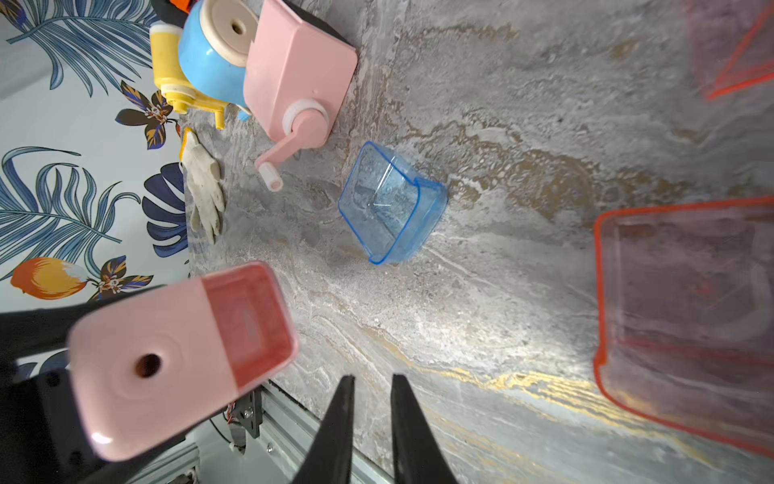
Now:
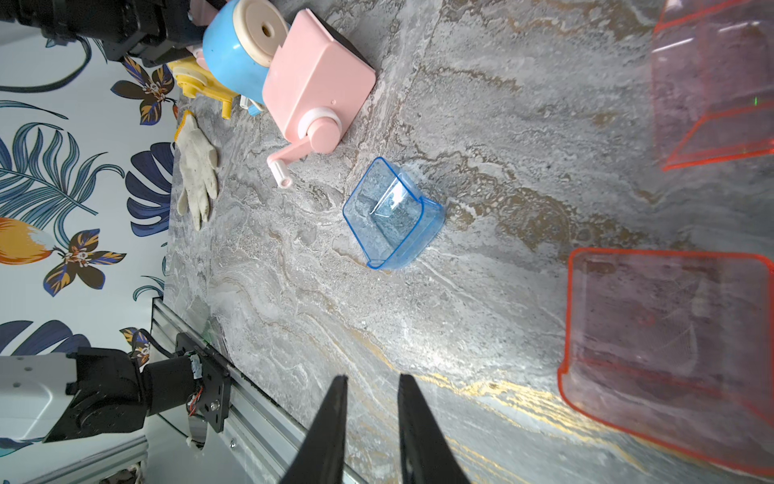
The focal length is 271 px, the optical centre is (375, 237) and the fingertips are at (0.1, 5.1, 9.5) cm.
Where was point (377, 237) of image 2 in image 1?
[379, 228]
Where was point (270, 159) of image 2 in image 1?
[258, 162]
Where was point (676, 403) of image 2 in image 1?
[751, 386]
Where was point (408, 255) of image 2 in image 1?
[412, 244]
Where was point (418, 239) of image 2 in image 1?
[421, 226]
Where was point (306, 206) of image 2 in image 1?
[307, 206]
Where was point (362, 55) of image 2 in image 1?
[340, 35]
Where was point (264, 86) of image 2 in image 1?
[244, 87]
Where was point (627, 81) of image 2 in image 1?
out of view
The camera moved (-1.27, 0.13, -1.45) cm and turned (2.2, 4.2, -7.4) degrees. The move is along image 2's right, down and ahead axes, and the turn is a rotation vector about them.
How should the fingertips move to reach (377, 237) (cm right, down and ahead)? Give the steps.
Same point in image 1: (379, 228)
Lens distortion: small
With the camera's turn undone = (379, 228) rotated by (-2.2, -4.2, 7.4) degrees = (360, 238)
Shift in x = 360 - 377 = -17 px
Pixels from centre = 360 - 375 = -15 px
Depth = (focal length × move right - pixels from centre × move ahead) / shift = (271 × (-1.27) - (-15) × (-1.45)) / (-17) = (-344.17 - 21.75) / (-17) = -365.92 / (-17) = 21.5 cm
Right of the camera = (x - centre x) × depth / focal length = (377 - 375) × 21.5 / 271 = 0.2 cm
Down from the camera = (y - centre y) × depth / focal length = (237 - 237) × 21.5 / 271 = 0.0 cm
Offset = (right, down, depth) - fingertips = (0.2, 0.0, 21.5) - (0.1, 5.1, 9.5) = (0.1, -5.1, 12.0) cm
Would the fingertips close on that exact spot? no
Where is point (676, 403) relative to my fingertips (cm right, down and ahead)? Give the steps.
Same point in image 1: (751, 386)
Lens distortion: small, but non-square pixels can throw off triangulation
Estimated depth ≈ 11.0 cm
Right of the camera ≈ 12.2 cm
Down from the camera ≈ 6.3 cm
Offset = (right, down, depth) - fingertips = (12.2, 6.3, 11.0) - (0.1, 5.1, 9.5) = (12.1, 1.2, 1.5) cm
Would the fingertips close on that exact spot? no
